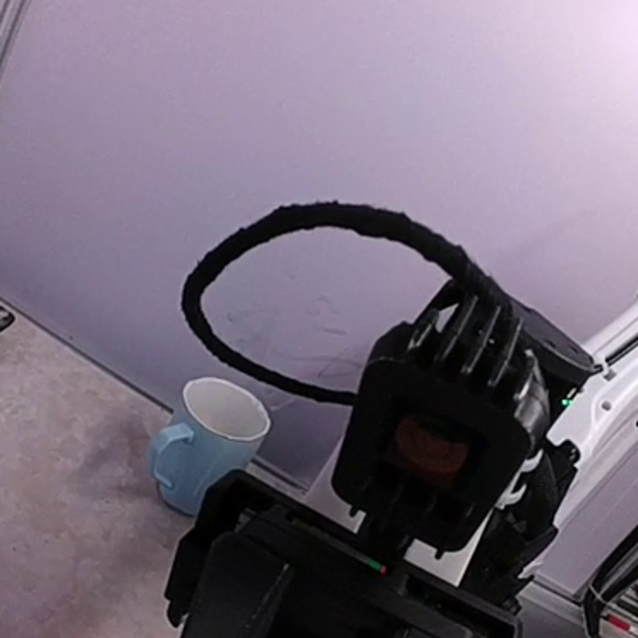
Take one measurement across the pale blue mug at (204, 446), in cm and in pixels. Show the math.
True size ≈ 12.7 cm
Edge pixels: (169, 505), (240, 387)
Size in the image = √((240 - 169)² + (505 - 387)²) = 138 px
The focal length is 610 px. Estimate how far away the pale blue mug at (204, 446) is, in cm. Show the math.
Depth = focal length · true size / size in the image = 610 · 12.7 / 138 = 56.1 cm
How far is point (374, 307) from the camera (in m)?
0.654
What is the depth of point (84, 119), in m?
0.635
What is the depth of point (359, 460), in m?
0.126
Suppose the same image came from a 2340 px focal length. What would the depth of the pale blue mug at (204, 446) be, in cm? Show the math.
Depth = focal length · true size / size in the image = 2340 · 12.7 / 138 = 215.3 cm
